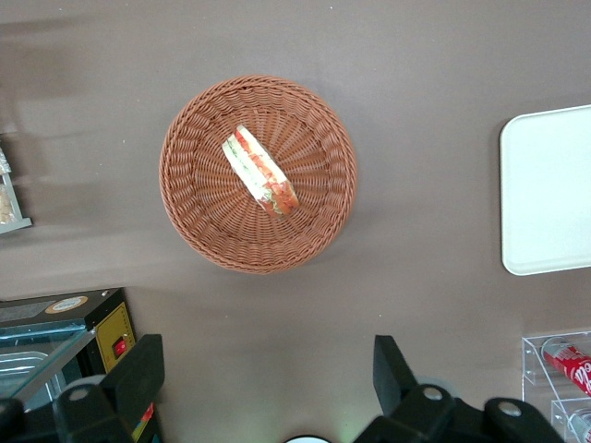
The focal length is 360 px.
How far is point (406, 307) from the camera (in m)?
0.632
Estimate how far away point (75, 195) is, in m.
0.599
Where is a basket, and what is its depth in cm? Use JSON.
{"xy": [212, 209], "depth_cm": 58.6}
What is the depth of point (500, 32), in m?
0.528
